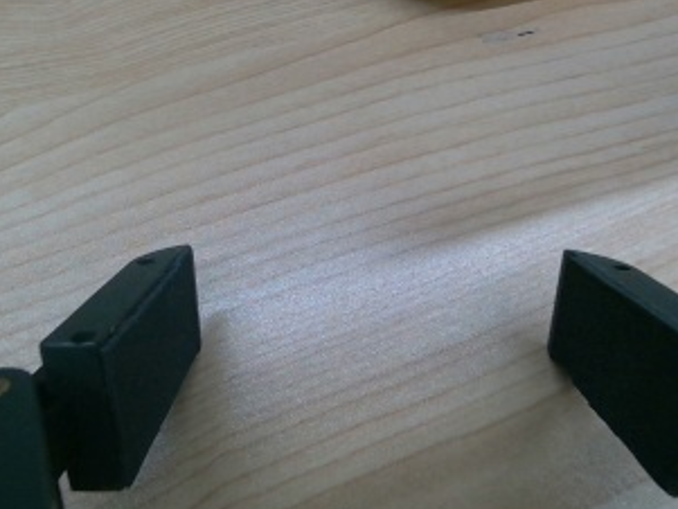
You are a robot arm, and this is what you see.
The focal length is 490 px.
| farther-by the spot at pixel <435, 255> vs the spot at pixel <140, 386> | 0.047 m |
| the spot at pixel <102, 167> z distance from camera | 0.122 m |
| depth of the spot at pixel <93, 3> | 0.153 m |
| distance from camera to the spot at pixel <125, 134> | 0.128 m |
| the spot at pixel <93, 3> → the spot at pixel <140, 386> length | 0.142 m |
| distance the spot at pixel <176, 329> to the spot at pixel <561, 97> | 0.122 m |
